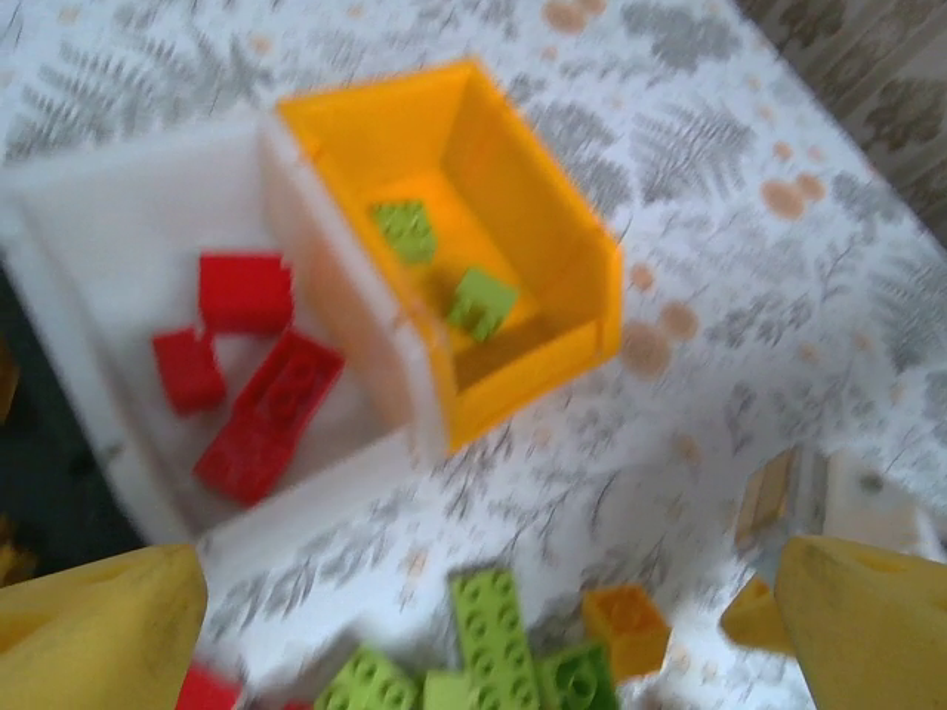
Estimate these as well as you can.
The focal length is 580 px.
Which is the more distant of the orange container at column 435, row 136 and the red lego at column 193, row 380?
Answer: orange container
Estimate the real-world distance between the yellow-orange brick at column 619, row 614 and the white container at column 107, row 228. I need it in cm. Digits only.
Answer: 30.4
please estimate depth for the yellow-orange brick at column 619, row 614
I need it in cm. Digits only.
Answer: 28.2
